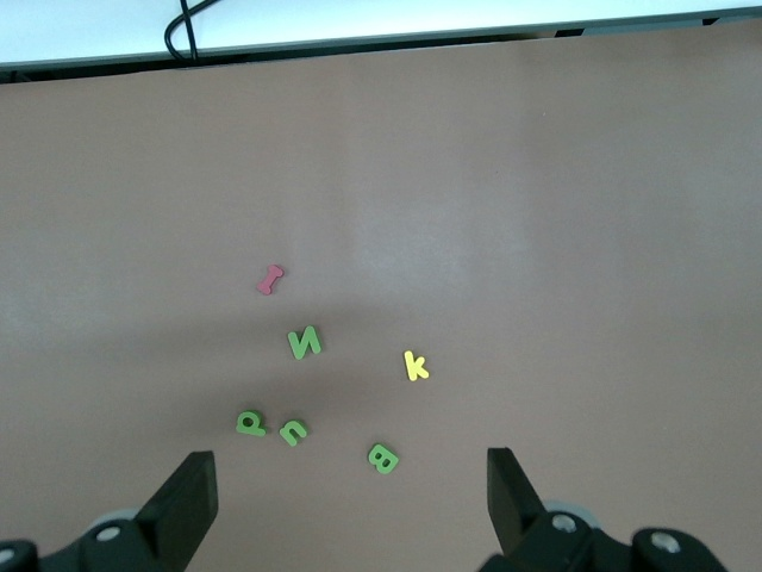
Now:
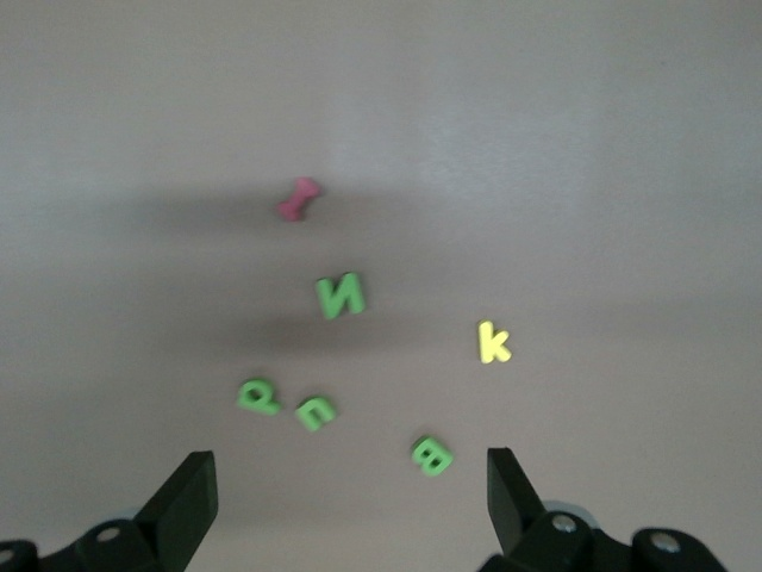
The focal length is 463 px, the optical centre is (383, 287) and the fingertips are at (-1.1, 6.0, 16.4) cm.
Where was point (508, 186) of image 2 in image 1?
[411, 257]
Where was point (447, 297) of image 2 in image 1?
[379, 336]
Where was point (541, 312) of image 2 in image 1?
[446, 341]
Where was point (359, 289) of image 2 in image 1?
[317, 336]
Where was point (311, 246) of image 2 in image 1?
[281, 310]
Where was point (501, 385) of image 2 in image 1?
[427, 397]
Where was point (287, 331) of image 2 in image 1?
[269, 372]
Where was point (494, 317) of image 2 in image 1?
[414, 348]
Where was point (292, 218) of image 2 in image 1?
[267, 293]
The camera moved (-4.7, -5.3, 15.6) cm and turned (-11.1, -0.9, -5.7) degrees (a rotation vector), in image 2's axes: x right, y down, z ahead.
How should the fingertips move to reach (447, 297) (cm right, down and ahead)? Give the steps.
Same point in image 1: (379, 336)
Lens distortion: small
Without the rotation = (379, 336) rotated by (11.1, 0.9, 5.7) degrees = (386, 246)
Parallax in x = 386 - 447 = -61 px
Pixels from centre = 386 - 383 = 3 px
Depth = (focal length * move right - pixels from centre * move ahead) / parallax = (463 * (-4.7) - 3 * 15.6) / (-61) = (-2176.1 - 46.8) / (-61) = -2222.9 / (-61) = 36.4 cm
Right of the camera = (x - centre x) * depth / focal length = (447 - 383) * 36.4 / 463 = 5.0 cm
Down from the camera = (y - centre y) * depth / focal length = (297 - 287) * 36.4 / 463 = 0.8 cm
From the fingertips = (right, down, depth) - fingertips = (5.0, 0.8, 36.4) - (-1.1, 6.0, 16.4) = (6.1, -5.2, 20.0) cm
Between the fingers? no
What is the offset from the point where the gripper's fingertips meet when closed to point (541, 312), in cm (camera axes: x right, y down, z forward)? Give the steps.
Same point in image 1: (446, 341)
Lens distortion: small
Without the rotation = (446, 341) rotated by (11.1, 0.9, 5.7) degrees = (452, 257)
Parallax in x = 452 - 541 = -89 px
Pixels from centre = 452 - 383 = 69 px
Depth = (focal length * move right - pixels from centre * move ahead) / parallax = (463 * (-4.7) - 69 * 15.6) / (-89) = (-2176.1 - 1076.4) / (-89) = -3252.5 / (-89) = 36.5 cm
Right of the camera = (x - centre x) * depth / focal length = (541 - 383) * 36.5 / 463 = 12.5 cm
Down from the camera = (y - centre y) * depth / focal length = (312 - 287) * 36.5 / 463 = 2.0 cm
From the fingertips = (right, down, depth) - fingertips = (12.5, 2.0, 36.5) - (-1.1, 6.0, 16.4) = (13.6, -4.0, 20.1) cm
Between the fingers? no
